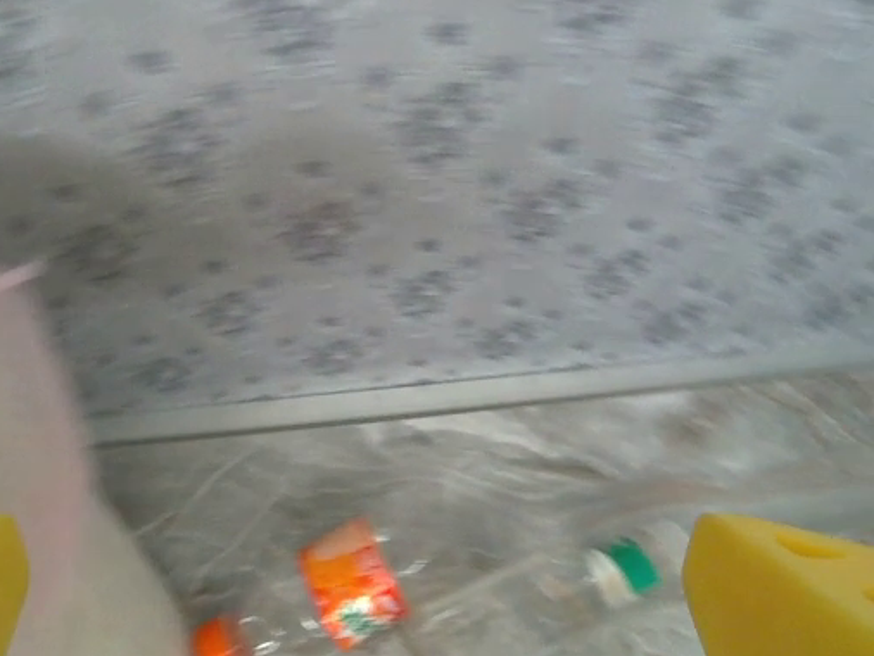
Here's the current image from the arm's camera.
How much should the hand move up or down, in its own frame, to line up with the orange-labelled bottle? Roughly is fine. Reply in plain English.

Estimate: 0.22 meters down.

How much should the hand move up or down, in its own frame, to line up with the green cap? Roughly is fine. Reply in plain English.

Estimate: 0.21 meters down.

What is the depth value of the orange-labelled bottle? Roughly is fine. Reply in plain English.

The depth is 0.36 meters.

Along the approach axis only, how far from the fingertips to the green cap? Roughly is fine. Reply in plain English.

0.19 meters along the approach axis.

Looking at the image, how far left or right of the fingertips is the green cap? Roughly is fine. Reply in plain English.

Roughly 0.15 meters to the right.

